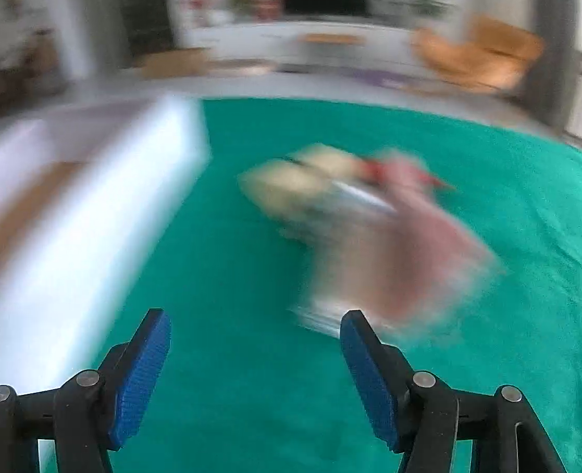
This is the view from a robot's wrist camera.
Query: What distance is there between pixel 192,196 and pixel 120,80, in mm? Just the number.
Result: 3491
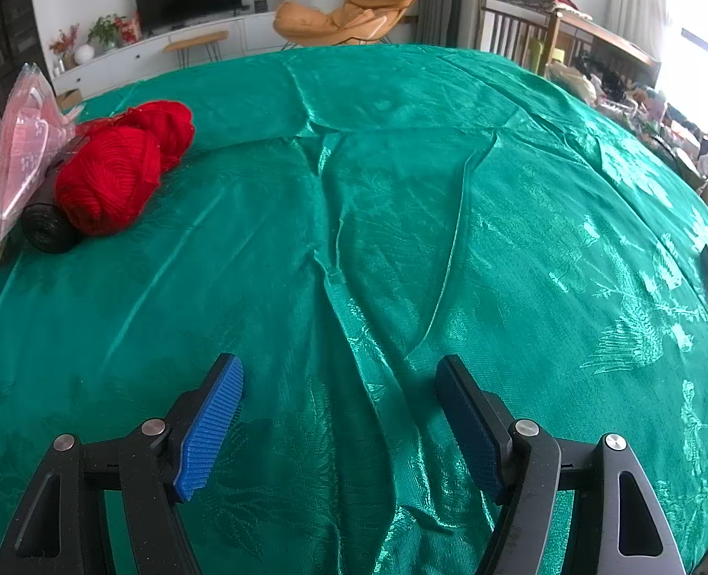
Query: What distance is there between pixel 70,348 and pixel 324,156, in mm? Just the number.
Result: 197
